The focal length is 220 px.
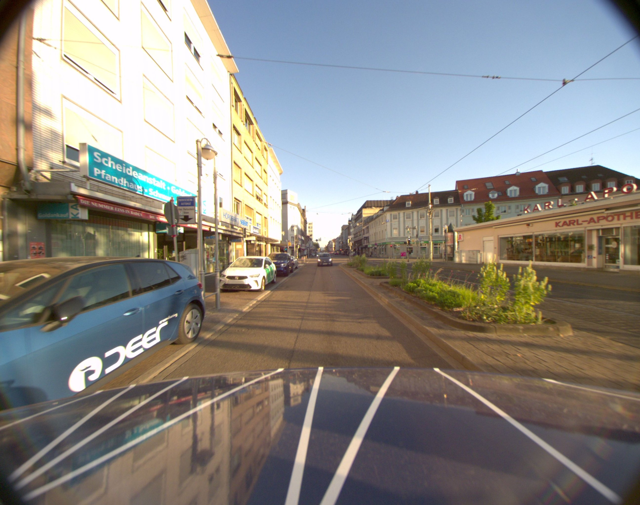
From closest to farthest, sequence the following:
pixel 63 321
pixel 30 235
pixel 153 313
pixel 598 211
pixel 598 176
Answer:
pixel 63 321
pixel 153 313
pixel 30 235
pixel 598 211
pixel 598 176

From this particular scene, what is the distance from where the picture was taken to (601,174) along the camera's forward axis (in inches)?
1628

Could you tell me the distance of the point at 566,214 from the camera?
14.2 m

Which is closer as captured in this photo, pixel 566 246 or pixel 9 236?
pixel 9 236

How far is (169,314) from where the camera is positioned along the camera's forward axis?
339 cm

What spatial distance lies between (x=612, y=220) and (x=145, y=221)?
2228 cm

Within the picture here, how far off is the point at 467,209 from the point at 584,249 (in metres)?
43.5

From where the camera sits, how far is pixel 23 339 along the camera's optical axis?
180 centimetres

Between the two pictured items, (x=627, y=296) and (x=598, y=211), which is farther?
(x=598, y=211)

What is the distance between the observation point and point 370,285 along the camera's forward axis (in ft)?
33.4

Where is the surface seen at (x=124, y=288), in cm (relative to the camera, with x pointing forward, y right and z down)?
(291, -255, 43)

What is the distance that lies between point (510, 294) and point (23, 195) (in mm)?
10986

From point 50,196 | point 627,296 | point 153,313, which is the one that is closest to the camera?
point 153,313

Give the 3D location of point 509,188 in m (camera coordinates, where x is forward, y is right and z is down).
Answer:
(44.59, 37.35, -13.30)

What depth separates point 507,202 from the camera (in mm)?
44169

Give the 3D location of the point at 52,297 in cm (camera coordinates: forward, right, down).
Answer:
(210, -251, 39)

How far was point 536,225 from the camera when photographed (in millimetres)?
16495

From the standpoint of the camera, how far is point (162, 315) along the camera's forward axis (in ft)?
10.7

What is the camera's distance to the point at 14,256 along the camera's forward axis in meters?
5.32

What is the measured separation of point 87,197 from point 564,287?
16.6 meters

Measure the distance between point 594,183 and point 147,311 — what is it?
63648 mm

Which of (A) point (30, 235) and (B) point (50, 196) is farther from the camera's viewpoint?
(A) point (30, 235)

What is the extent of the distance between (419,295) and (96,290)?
6.56 metres
